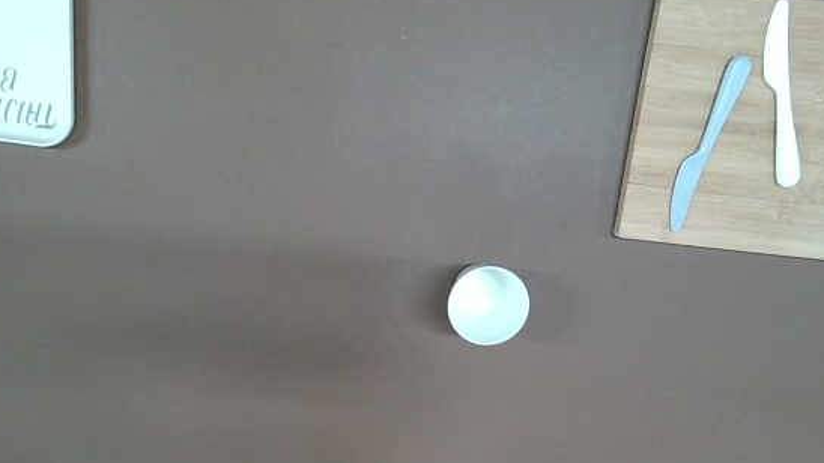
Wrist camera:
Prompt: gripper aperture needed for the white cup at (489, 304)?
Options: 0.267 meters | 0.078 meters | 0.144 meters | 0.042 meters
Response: 0.078 meters

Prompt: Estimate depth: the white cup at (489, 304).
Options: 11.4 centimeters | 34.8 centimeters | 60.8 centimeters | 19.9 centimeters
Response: 60.8 centimeters

